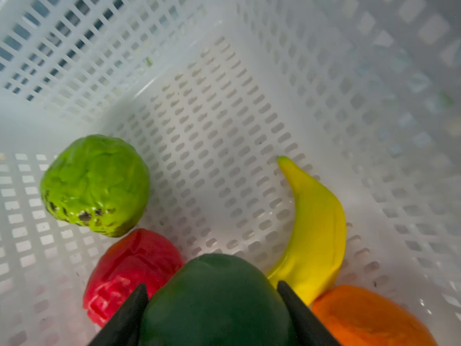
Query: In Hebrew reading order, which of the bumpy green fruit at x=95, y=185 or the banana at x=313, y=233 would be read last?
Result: the bumpy green fruit
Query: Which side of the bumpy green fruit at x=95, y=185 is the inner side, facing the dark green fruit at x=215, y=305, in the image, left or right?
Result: right
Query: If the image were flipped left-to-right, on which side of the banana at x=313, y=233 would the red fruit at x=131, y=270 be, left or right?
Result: right
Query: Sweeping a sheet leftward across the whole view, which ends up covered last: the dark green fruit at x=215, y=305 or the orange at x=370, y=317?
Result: the dark green fruit
